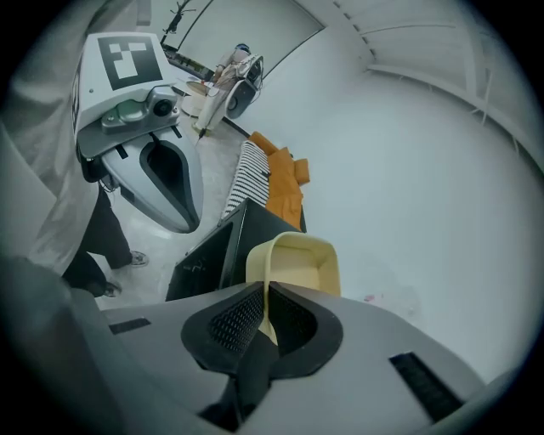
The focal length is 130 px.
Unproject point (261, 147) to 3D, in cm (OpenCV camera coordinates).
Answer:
(-14.4, -96.7, 165.5)

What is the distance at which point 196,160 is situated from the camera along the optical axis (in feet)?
0.45

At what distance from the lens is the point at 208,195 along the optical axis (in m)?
1.29

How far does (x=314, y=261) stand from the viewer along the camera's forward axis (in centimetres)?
18.4

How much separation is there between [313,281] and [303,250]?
0.174ft

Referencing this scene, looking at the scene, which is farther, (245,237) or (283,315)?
(245,237)

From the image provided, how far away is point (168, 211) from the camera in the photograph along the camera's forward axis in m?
0.10

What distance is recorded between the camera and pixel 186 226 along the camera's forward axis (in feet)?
0.39

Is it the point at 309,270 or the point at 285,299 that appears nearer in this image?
the point at 285,299

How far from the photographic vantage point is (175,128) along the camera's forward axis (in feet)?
0.36

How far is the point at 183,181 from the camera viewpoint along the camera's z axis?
0.402 ft

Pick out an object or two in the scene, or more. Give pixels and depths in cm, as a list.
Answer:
- pale yellow container (299, 262): 16.9 cm

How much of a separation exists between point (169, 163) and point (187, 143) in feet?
0.11

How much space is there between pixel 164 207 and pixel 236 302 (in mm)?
104

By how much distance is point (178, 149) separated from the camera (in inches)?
4.44

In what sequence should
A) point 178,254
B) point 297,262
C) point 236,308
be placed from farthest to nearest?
1. point 178,254
2. point 297,262
3. point 236,308

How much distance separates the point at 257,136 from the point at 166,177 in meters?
1.85

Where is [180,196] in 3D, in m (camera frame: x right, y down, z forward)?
(-0.099, -0.022, 0.121)
